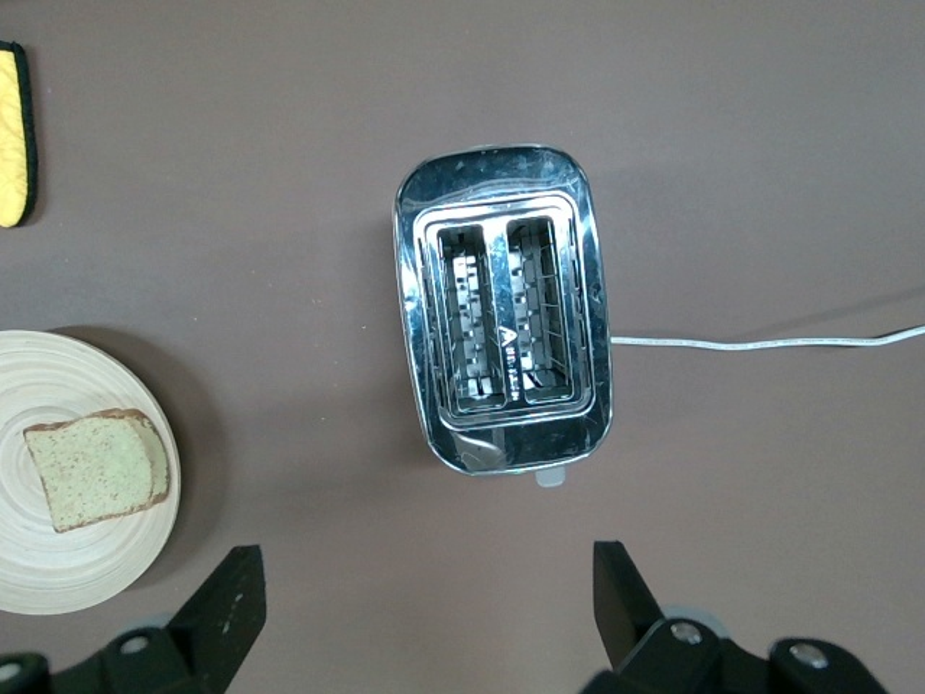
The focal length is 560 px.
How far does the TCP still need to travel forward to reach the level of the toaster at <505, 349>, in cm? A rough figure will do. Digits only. 27
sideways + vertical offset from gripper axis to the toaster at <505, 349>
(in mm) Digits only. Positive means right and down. +43, -29
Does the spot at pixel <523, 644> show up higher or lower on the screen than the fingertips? lower
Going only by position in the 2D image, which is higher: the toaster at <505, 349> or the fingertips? the toaster at <505, 349>
